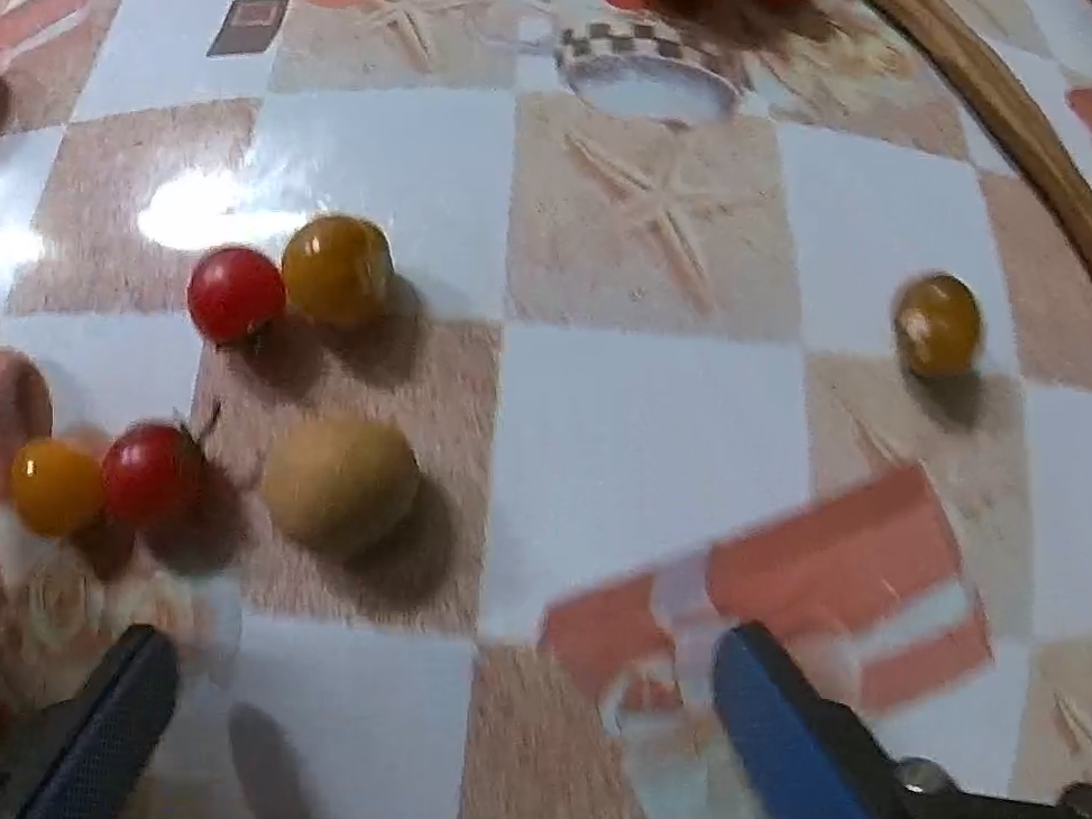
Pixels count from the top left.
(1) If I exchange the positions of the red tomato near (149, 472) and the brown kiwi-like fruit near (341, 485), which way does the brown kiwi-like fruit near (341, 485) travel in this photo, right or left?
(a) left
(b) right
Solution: (a)
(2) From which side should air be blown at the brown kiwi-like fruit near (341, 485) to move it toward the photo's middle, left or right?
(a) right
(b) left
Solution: (b)
